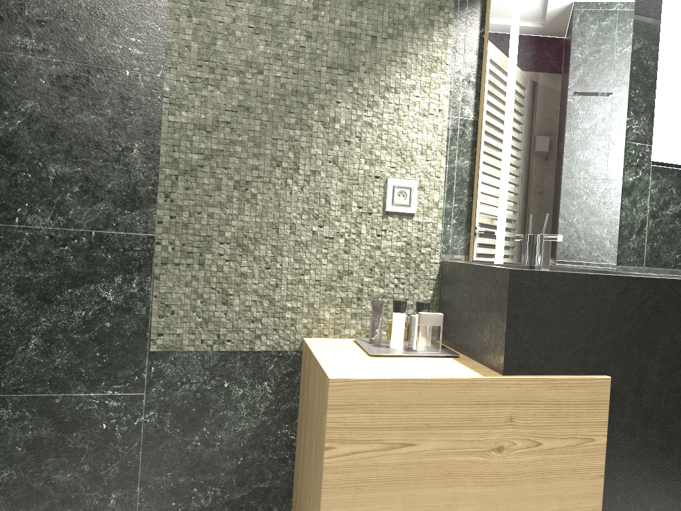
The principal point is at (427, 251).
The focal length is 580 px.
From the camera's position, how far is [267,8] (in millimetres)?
2100

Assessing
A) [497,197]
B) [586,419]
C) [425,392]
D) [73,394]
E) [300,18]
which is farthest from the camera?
[497,197]

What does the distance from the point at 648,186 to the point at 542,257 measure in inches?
27.7

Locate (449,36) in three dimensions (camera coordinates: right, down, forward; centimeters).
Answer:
(9, -85, 232)

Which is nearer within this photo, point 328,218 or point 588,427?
point 588,427

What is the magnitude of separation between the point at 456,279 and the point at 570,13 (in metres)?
1.24

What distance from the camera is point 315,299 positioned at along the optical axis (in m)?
2.18

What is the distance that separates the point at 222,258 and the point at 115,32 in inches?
32.7

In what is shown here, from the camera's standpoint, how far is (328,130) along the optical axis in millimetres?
2181

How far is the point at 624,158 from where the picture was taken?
102 inches

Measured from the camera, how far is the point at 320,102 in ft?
7.10

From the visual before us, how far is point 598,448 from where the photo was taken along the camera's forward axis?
1.83 metres

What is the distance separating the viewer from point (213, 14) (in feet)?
6.70

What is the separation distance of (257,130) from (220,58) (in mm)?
277

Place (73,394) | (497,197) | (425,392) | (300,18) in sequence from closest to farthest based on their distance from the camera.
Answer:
(425,392), (73,394), (300,18), (497,197)

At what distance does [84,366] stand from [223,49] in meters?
1.19

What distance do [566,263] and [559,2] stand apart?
3.58 feet

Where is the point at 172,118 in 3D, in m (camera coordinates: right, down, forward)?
(-0.88, -0.46, 2.01)

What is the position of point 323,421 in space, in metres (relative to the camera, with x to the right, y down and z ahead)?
(-0.29, 0.47, 1.60)

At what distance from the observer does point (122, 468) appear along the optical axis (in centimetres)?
199

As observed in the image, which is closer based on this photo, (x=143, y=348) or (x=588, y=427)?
(x=588, y=427)

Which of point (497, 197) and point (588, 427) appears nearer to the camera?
point (588, 427)

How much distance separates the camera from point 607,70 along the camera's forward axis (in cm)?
250
